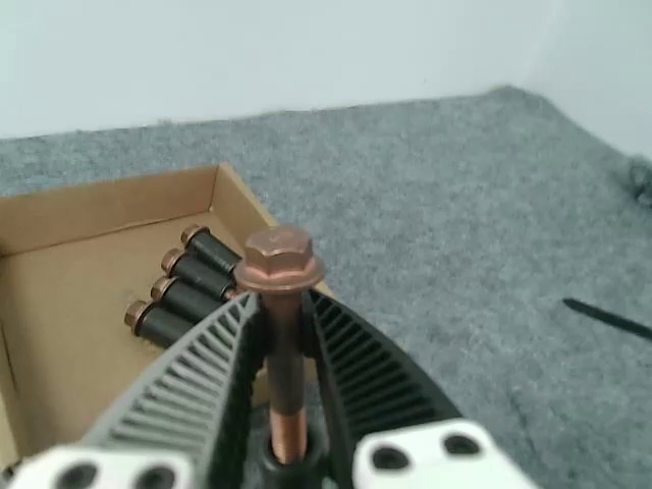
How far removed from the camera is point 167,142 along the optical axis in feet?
1.719

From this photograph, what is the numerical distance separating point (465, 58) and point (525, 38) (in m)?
0.130

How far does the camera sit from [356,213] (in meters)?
0.471

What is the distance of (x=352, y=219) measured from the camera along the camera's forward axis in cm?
46.2

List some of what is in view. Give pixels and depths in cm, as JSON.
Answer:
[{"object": "copper bolt", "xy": [277, 263], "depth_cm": 11.0}]

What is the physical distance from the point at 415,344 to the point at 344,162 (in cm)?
26.4

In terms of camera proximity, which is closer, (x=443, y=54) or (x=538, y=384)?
(x=538, y=384)

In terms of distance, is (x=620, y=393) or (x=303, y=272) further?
(x=620, y=393)

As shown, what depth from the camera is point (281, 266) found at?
0.364 ft

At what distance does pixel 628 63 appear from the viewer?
26.19 inches

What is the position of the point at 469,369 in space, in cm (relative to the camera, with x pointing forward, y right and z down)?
(34.6, 10.8, 9.1)

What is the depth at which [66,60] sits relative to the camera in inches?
17.97

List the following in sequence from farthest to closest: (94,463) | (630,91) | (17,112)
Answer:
1. (630,91)
2. (17,112)
3. (94,463)

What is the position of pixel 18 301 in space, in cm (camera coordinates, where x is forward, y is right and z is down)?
(31.4, -20.9, 3.6)

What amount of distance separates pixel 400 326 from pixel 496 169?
0.321 m

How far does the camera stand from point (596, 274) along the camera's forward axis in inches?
18.06

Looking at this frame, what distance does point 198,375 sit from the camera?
9.3 cm

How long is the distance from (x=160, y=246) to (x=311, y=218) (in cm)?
14.5
